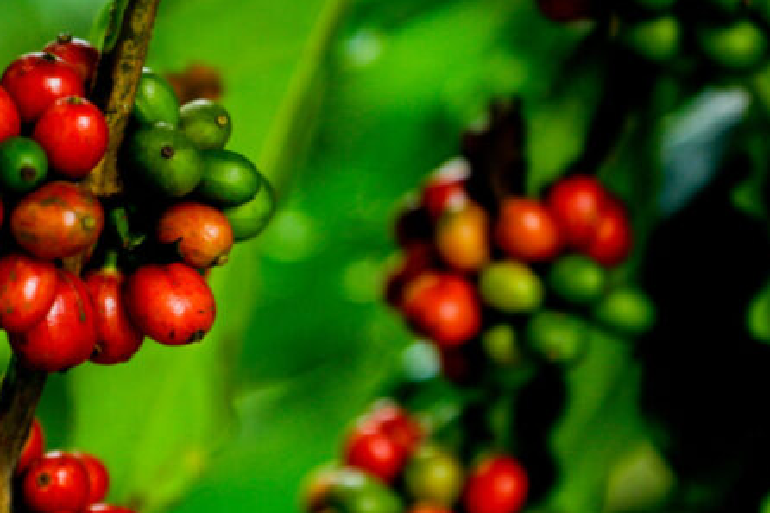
<question>does the coffee cherry cluster located at <66, 234> sit further than 20 cm away from the lens
Answer yes or no.</question>
<answer>yes</answer>
<question>What distance separates the point at <123, 268> from the camera? (in centimeters)</question>
<answer>Roughly 34.2 cm from the viewpoint.</answer>
<question>Find out if the point at <68, 192> is farther than 15 cm from the camera
Answer yes or no.</question>
<answer>yes</answer>
<question>I'd like the distance from the camera to the red coffee cherry located at <59, 330>. (in centimeters)</question>
<answer>Maybe 31.8 cm.</answer>
<question>What's the camera depth reading for the point at <111, 294>? (in centimeters)</question>
<answer>The camera is 33.8 cm from the point at <111, 294>.</answer>
